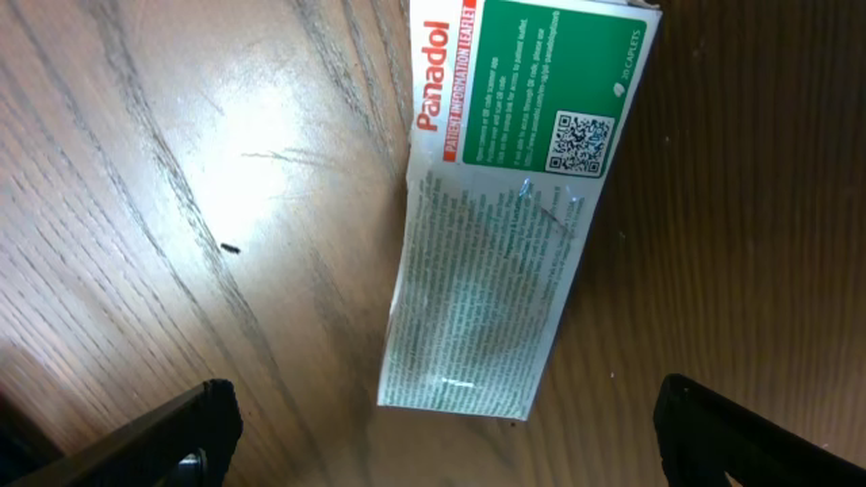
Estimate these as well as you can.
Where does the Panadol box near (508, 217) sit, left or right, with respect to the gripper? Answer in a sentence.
Aligning the TCP with the Panadol box near (508, 217) requires a shift to the right.

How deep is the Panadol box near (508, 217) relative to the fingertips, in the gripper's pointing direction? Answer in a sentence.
Ignoring sideways offset, the Panadol box near (508, 217) is ahead of the fingertips along the gripper's axis by 2.8 centimetres.

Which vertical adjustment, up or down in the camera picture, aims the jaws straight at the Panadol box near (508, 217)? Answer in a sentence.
Per the wrist feed, pointing the jaws at the Panadol box near (508, 217) needs a move up.

